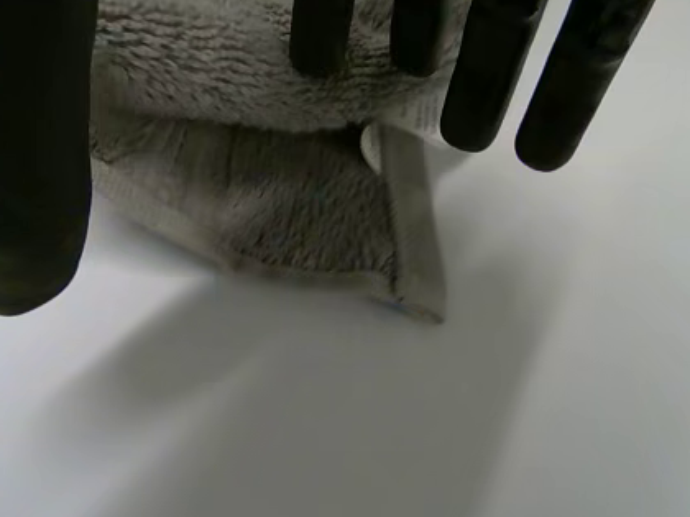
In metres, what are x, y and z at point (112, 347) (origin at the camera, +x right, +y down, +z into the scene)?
(-0.060, 0.023, 0.165)

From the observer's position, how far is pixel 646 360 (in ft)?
0.67

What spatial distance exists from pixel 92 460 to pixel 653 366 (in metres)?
0.16

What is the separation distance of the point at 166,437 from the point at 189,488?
0.045ft

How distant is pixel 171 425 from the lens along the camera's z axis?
15.8cm

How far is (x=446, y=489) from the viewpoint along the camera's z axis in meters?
0.16

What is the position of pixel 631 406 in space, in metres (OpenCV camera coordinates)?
(0.083, 0.043, 0.192)

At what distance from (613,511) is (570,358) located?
0.146ft

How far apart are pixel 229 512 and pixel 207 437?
0.061 ft

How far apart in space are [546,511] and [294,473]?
6.5 cm

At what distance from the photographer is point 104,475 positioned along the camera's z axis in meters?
0.15

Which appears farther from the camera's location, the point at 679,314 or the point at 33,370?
the point at 679,314

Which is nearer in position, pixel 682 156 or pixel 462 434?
pixel 462 434

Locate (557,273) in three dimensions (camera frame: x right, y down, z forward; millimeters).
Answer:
(70, 5, 219)

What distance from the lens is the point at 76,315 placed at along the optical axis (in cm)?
16.8

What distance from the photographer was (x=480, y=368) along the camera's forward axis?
7.39 inches

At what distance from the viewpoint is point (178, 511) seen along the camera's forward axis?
0.15 metres

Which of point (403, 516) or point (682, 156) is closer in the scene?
point (403, 516)

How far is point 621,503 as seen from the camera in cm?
17.3

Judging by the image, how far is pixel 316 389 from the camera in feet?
0.56

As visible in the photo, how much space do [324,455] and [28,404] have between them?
0.07 m
